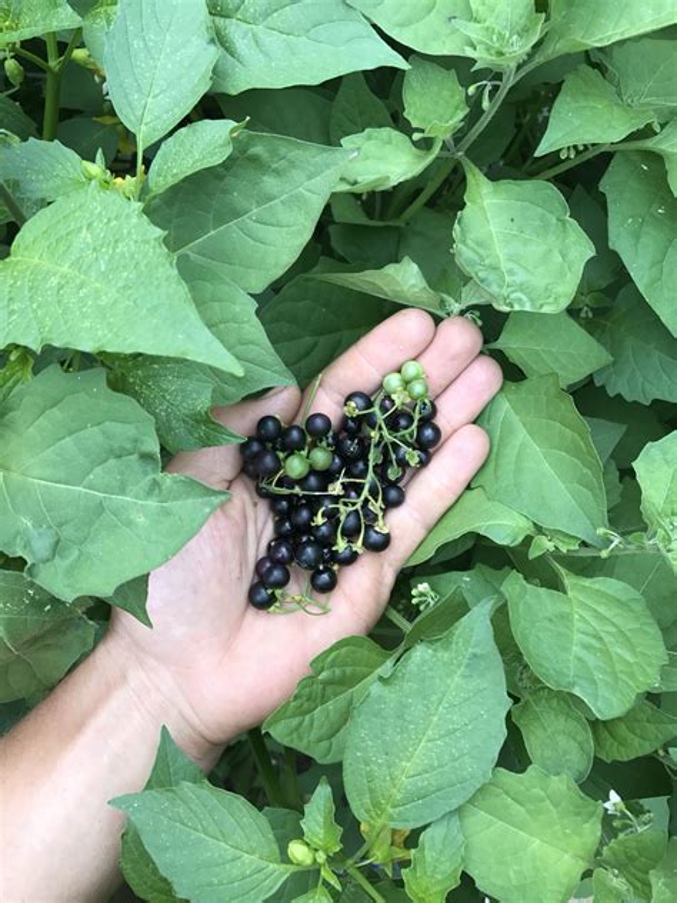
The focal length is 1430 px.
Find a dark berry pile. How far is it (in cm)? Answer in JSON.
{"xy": [337, 483], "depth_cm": 55.1}
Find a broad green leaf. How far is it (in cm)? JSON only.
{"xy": [429, 727], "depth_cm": 48.6}
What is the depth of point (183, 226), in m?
0.492
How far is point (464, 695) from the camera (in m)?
0.484
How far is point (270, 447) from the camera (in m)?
0.556
